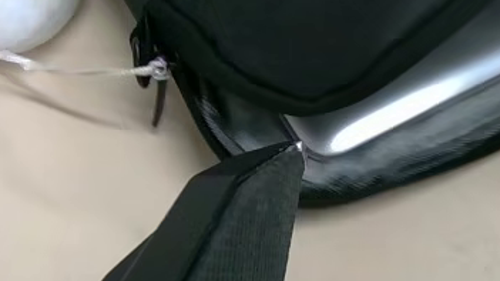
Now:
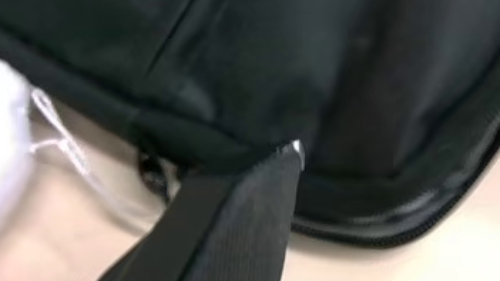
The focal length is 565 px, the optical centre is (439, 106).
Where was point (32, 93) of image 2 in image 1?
out of view
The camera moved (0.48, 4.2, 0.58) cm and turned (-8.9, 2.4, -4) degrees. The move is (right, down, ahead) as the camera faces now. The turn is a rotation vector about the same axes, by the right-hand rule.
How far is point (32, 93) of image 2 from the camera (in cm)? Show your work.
Match in image 1: out of view, so can't triangulate
Depth by eye ≈ 16.5 cm
